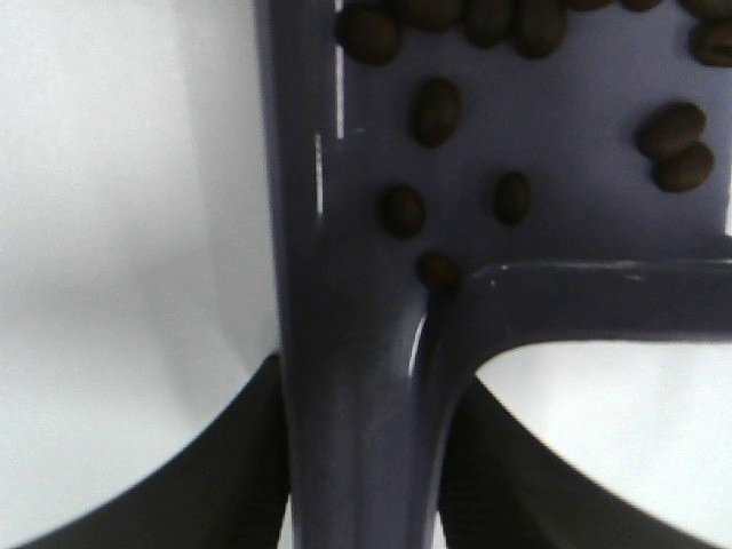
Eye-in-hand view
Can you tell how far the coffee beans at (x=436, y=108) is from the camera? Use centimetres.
9.9

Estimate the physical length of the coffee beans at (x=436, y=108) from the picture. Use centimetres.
1.2

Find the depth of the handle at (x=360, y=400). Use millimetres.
127

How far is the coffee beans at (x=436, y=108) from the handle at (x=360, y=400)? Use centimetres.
6.6

